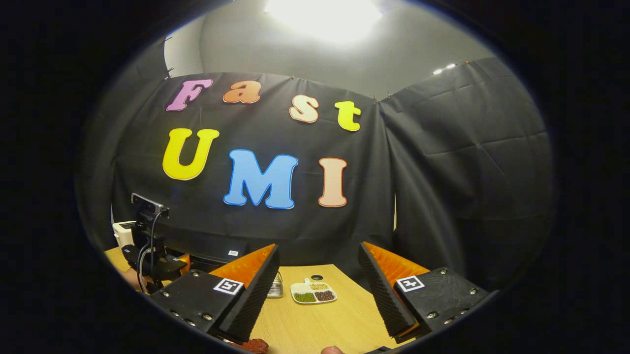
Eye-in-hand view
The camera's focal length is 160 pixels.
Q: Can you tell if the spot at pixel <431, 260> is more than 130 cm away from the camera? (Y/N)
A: N.
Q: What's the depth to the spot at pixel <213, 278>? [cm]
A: 6.4 cm.
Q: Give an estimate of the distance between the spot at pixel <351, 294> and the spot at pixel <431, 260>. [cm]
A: 49.0 cm.
